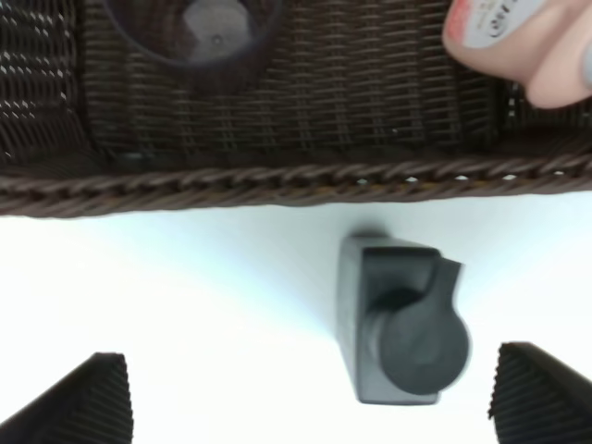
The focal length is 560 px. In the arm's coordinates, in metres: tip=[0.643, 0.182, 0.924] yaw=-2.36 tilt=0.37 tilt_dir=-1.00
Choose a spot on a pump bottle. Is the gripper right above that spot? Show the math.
Pump bottle: pixel (403, 319)
Spot straight below the gripper: (277, 265)
Error right in the picture ≈ 0.037 m
Error up in the picture ≈ -0.004 m
Picture right, in the arm's axes = (cos(yaw), sin(yaw)) = (cos(-2.36), sin(-2.36)) = (-0.710, -0.704)
Picture up, in the arm's axes = (-sin(yaw), cos(yaw)) = (0.704, -0.710)
Move = error right × picture right + error up × picture up = 0.037 × (-0.710, -0.704) + (-0.004) × (0.704, -0.710) = (-0.029, -0.023) m
Target = tip + move = (0.643, 0.182) + (-0.029, -0.023) = (0.614, 0.159) m
Length of the move = √((-0.029)² + (-0.023)²) = 0.037 m
Lined up (within 0.02 m)? 0.037 ≥ 0.02, so no
